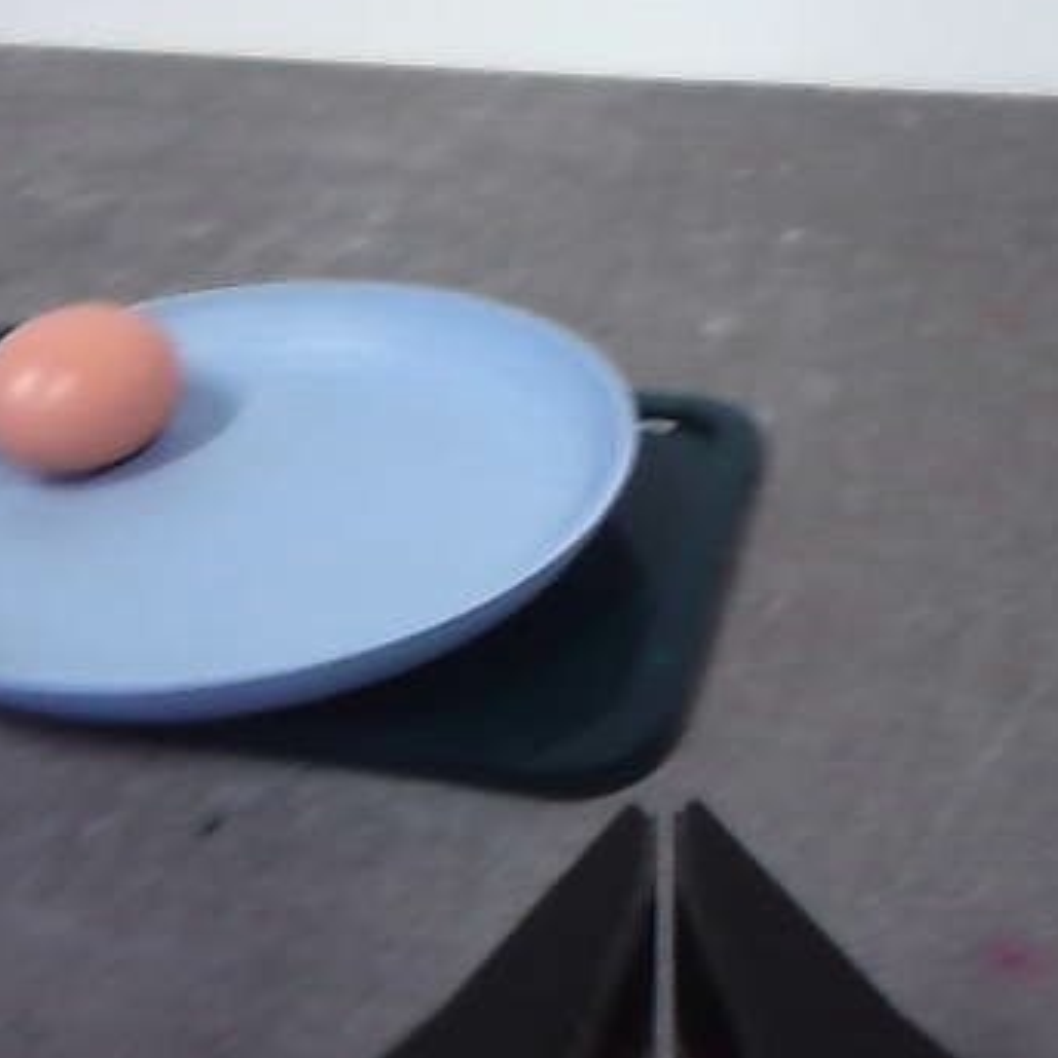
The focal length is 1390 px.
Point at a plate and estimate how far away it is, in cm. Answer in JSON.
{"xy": [380, 461], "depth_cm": 39.2}
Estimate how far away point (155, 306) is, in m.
0.428
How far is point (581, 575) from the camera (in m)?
0.357
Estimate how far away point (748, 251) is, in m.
0.543
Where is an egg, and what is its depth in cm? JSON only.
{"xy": [72, 393], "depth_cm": 36.6}
